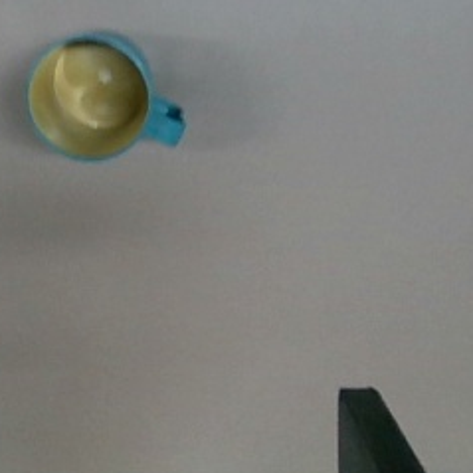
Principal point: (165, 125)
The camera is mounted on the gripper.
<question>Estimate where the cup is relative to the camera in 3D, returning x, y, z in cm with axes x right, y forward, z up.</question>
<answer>(-5.2, 57.2, 1.6)</answer>
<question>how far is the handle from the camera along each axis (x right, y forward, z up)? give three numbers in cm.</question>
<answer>(0.1, 55.3, 0.2)</answer>
